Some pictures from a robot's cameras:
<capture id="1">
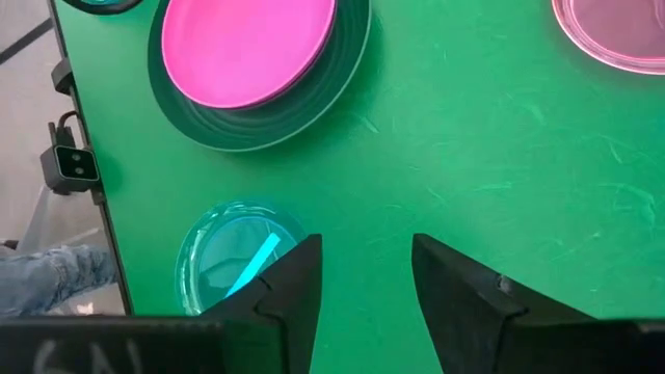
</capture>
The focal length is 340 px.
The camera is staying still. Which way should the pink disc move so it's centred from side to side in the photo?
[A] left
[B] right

A

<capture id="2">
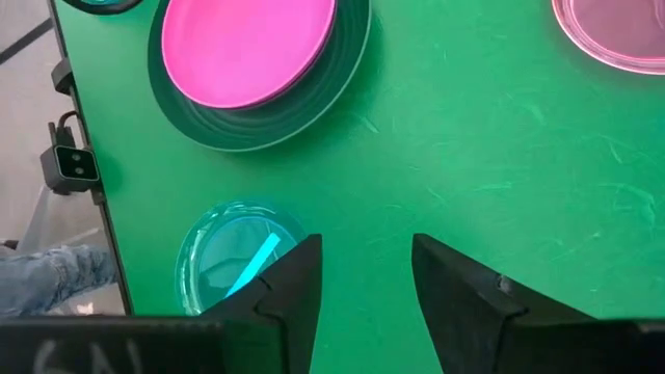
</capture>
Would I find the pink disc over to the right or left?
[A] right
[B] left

A

